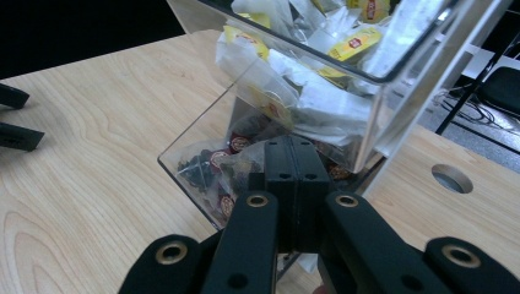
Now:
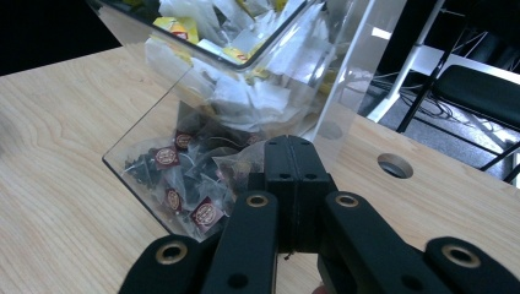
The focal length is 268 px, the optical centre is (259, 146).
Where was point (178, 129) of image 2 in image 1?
[234, 131]
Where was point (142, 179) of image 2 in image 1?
[196, 182]
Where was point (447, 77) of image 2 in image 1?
[494, 80]
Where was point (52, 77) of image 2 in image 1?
[97, 70]
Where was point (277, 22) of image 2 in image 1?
[349, 20]
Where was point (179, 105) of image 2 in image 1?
[233, 106]
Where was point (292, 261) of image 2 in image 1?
hidden
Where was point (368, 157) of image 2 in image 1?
[422, 167]
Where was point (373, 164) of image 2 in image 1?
[427, 176]
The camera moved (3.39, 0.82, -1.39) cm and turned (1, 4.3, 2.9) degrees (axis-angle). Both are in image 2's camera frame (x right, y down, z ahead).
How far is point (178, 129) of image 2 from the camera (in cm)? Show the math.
Same point in image 1: (234, 131)
Lens distortion: small
Corrected for the turn = (234, 131) rotated by (-1, -4.3, -2.9) degrees = (213, 137)
Disparity in x = 213 - 178 = 35 px
Pixels from centre = 213 - 259 = -46 px
Depth = (focal length * move right - pixels from centre * move ahead) / disparity = (268 * 3.39 - (-46) * (-1.39)) / 35 = (908.52 - 63.94) / 35 = 844.58 / 35 = 24.1 cm
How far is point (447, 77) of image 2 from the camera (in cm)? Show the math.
Same point in image 1: (494, 80)
Lens distortion: small
Corrected for the turn = (494, 80) rotated by (-1, -4.3, -2.9) degrees = (456, 78)
Disparity in x = 456 - 447 = 9 px, too small to triangulate
Depth by eye ~ 106.4 cm
